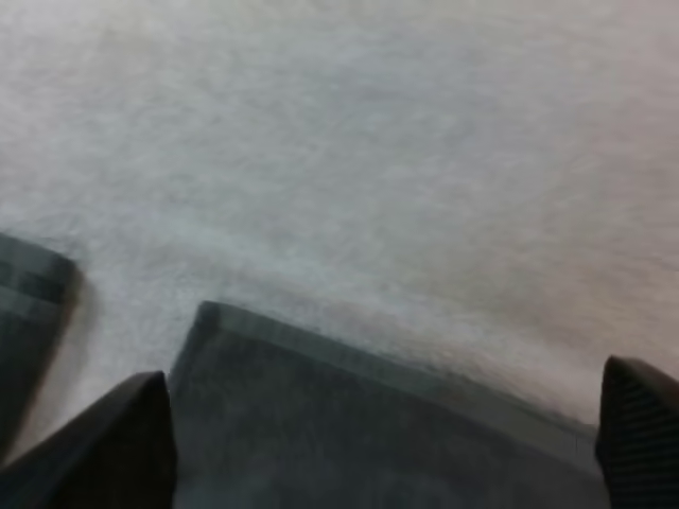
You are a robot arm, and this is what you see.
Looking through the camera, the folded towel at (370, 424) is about 36.4 cm away.
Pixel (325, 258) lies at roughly 39.8 cm from the camera.
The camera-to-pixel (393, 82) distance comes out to 41.6 cm.
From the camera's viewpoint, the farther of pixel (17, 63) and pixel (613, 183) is pixel (17, 63).
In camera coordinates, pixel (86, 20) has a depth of 50.2 cm.
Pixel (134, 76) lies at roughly 47.5 cm from the camera.
